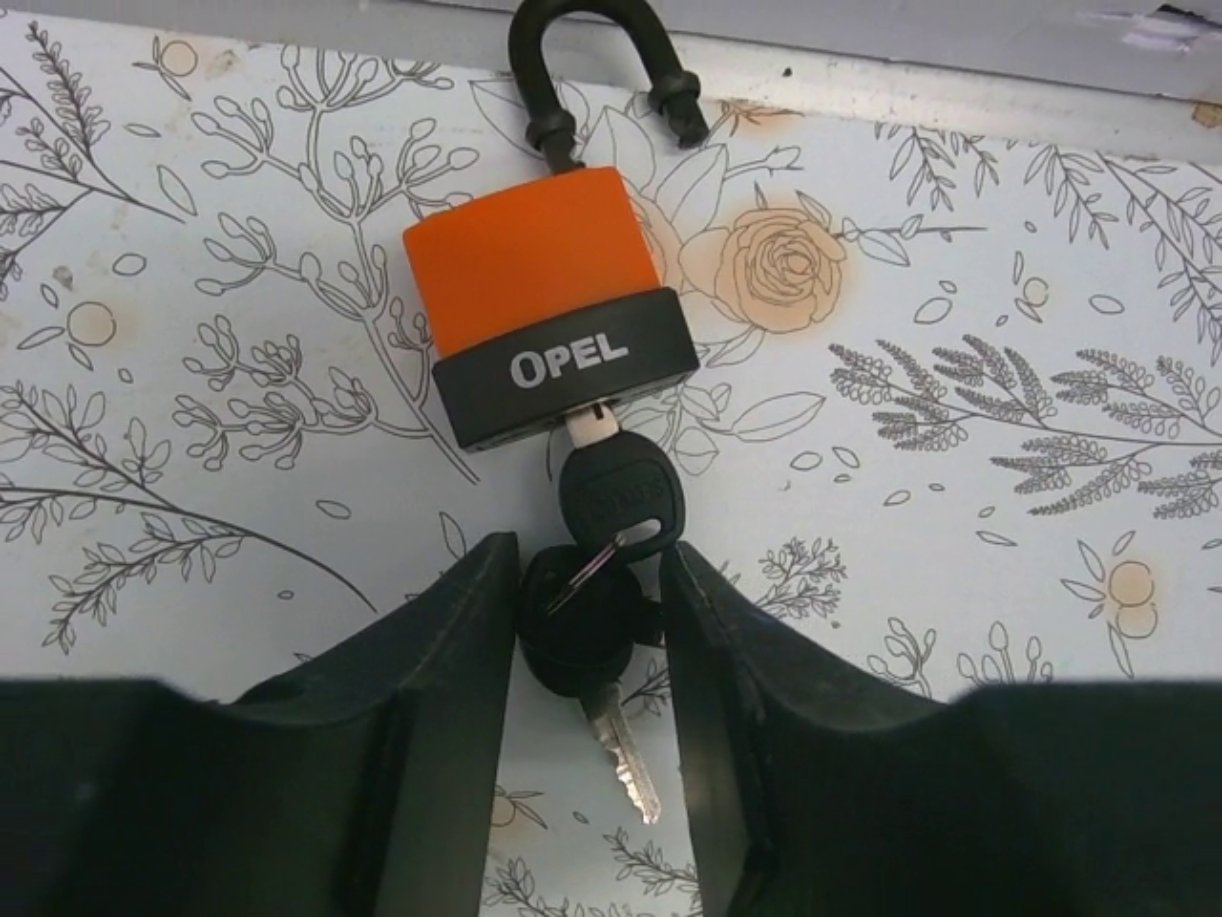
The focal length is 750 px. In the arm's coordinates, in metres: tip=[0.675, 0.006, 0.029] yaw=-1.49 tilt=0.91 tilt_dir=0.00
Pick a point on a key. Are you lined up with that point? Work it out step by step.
Key: at (621, 488)
Going straight down, the gripper lands at: (589, 556)
Offset right in the image ≈ 0.005 m
Offset up in the image ≈ 0.013 m
Image right, in the arm's axes = (cos(yaw), sin(yaw)) = (cos(-1.49), sin(-1.49)) = (0.081, -0.997)
Image up, in the arm's axes = (-sin(yaw), cos(yaw)) = (0.997, 0.081)
Move = offset right * image right + offset up * image up = 0.005 * (0.081, -0.997) + 0.013 * (0.997, 0.081) = (0.013, -0.004) m
Goal = tip + move = (0.675, 0.006) + (0.013, -0.004) = (0.688, 0.002) m
Distance to move = sqrt(0.013^2 + (-0.004)^2) = 0.014 m
Lined up (within 0.02 m)? 0.014 < 0.02, so yes
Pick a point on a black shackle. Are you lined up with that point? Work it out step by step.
Black shackle: at (676, 86)
Going straight down, the gripper lands at: (589, 556)
Offset right in the image ≈ 0.018 m
Offset up in the image ≈ 0.093 m
Image right, in the arm's axes = (cos(yaw), sin(yaw)) = (cos(-1.49), sin(-1.49)) = (0.081, -0.997)
Image up, in the arm's axes = (-sin(yaw), cos(yaw)) = (0.997, 0.081)
Move = offset right * image right + offset up * image up = 0.018 * (0.081, -0.997) + 0.093 * (0.997, 0.081) = (0.094, -0.010) m
Goal = tip + move = (0.675, 0.006) + (0.094, -0.010) = (0.769, -0.004) m
Distance to move = sqrt(0.094^2 + (-0.010)^2) = 0.095 m
Lined up (within 0.02 m)? 0.095 >= 0.02, so no
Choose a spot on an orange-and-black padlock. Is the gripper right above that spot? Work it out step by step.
Orange-and-black padlock: at (554, 316)
Going straight down, the gripper lands at: (589, 556)
Offset right in the image ≈ -0.008 m
Offset up in the image ≈ 0.043 m
Image right, in the arm's axes = (cos(yaw), sin(yaw)) = (cos(-1.49), sin(-1.49)) = (0.081, -0.997)
Image up, in the arm's axes = (-sin(yaw), cos(yaw)) = (0.997, 0.081)
Move = offset right * image right + offset up * image up = -0.008 * (0.081, -0.997) + 0.043 * (0.997, 0.081) = (0.042, 0.011) m
Goal = tip + move = (0.675, 0.006) + (0.042, 0.011) = (0.717, 0.017) m
Distance to move = sqrt(0.042^2 + 0.011^2) = 0.043 m
Lined up (within 0.02 m)? 0.043 >= 0.02, so no
